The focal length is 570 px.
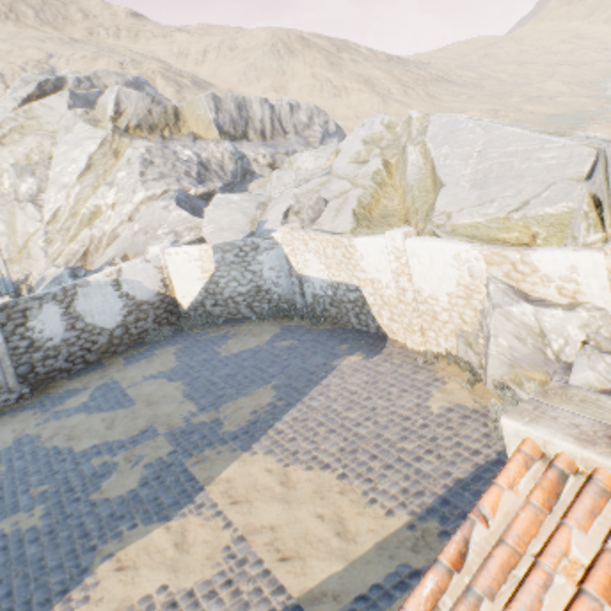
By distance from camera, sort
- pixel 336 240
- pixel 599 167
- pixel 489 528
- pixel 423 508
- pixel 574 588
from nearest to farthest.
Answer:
pixel 574 588 < pixel 489 528 < pixel 423 508 < pixel 599 167 < pixel 336 240

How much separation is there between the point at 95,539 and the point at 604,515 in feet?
35.4

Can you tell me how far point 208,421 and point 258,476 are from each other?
3233 mm

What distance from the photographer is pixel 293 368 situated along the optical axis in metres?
16.4

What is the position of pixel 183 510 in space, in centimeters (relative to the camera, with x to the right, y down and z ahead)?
(-214, 360, 1144)

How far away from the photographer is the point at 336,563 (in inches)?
356

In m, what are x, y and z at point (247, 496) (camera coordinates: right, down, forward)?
(-0.99, 3.36, 11.28)

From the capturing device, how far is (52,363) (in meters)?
20.6

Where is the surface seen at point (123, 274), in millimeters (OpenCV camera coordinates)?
(-6651, -1330, 21931)

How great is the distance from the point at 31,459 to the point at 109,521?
462 cm

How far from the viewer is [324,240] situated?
18101 mm

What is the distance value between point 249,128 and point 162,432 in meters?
32.7

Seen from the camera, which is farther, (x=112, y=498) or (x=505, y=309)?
(x=112, y=498)

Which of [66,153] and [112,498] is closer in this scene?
[112,498]

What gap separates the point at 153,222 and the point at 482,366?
68.3 feet

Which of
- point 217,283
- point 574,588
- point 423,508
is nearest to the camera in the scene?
point 574,588

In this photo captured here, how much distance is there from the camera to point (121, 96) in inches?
1580

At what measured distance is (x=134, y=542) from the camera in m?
11.0

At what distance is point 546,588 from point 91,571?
390 inches

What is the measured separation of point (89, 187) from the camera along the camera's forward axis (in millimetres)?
39304

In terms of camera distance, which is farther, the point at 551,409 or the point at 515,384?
the point at 515,384

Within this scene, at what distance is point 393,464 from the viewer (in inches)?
430

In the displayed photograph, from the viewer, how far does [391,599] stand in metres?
8.16
